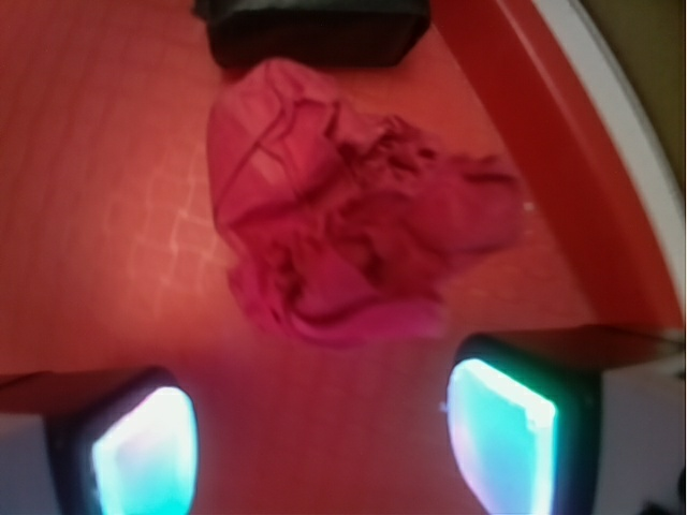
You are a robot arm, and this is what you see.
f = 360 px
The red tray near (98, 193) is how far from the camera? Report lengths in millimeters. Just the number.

90

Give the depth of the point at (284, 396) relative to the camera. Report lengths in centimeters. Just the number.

9.2

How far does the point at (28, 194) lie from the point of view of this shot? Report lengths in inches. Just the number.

3.5

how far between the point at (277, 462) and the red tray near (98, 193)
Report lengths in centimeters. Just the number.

8.5

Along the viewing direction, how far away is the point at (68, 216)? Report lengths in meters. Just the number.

0.089

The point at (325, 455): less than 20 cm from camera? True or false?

true

